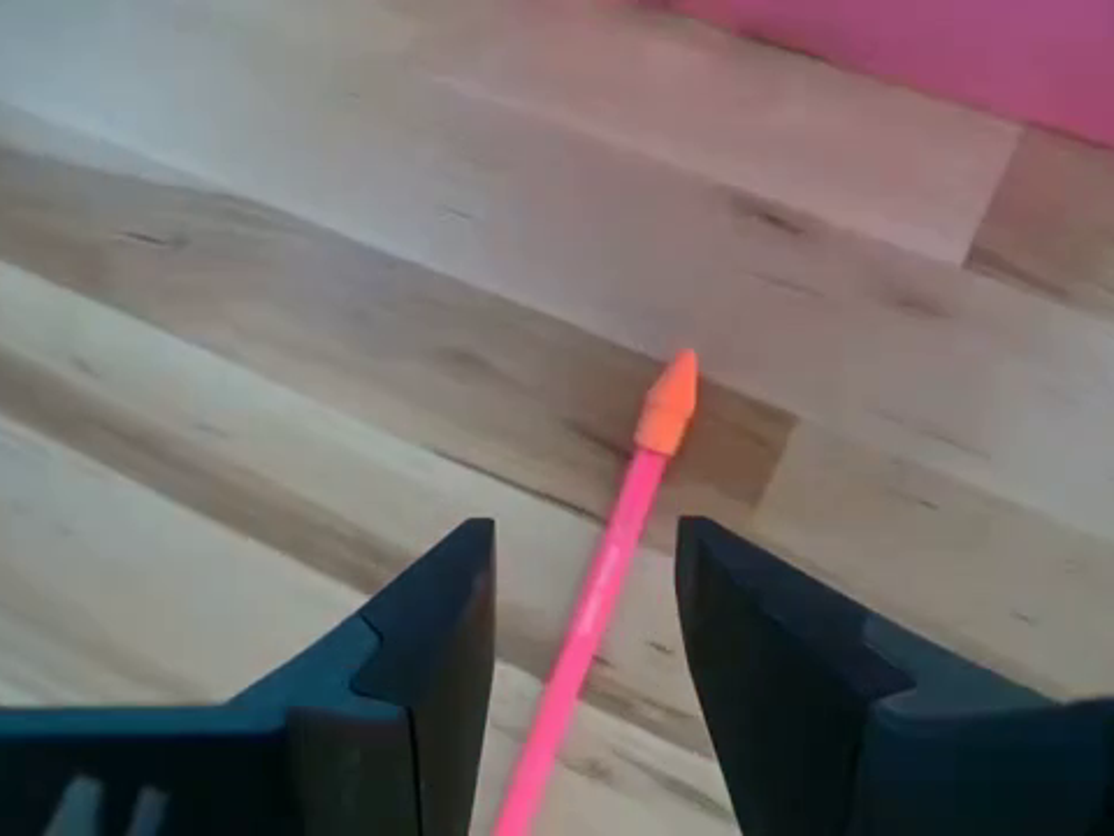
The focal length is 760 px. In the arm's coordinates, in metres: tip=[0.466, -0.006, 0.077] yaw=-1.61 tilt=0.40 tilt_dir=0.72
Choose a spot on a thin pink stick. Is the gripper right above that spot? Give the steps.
Thin pink stick: pixel (606, 558)
Where the gripper would land: (654, 476)
Error right in the image ≈ -0.011 m
Error up in the image ≈ -0.020 m
Image right, in the arm's axes = (cos(yaw), sin(yaw)) = (cos(-1.61), sin(-1.61)) = (-0.039, -0.999)
Image up, in the arm's axes = (-sin(yaw), cos(yaw)) = (0.999, -0.039)
Move = error right · image right + error up · image up = -0.011 · (-0.039, -0.999) + (-0.020) · (0.999, -0.039) = (-0.020, 0.012) m
Goal = tip + move = (0.466, -0.006) + (-0.020, 0.012) = (0.446, 0.006) m
Length of the move = √((-0.020)² + 0.012²) = 0.023 m
Lined up (within 0.02 m)? 0.023 ≥ 0.02, so no
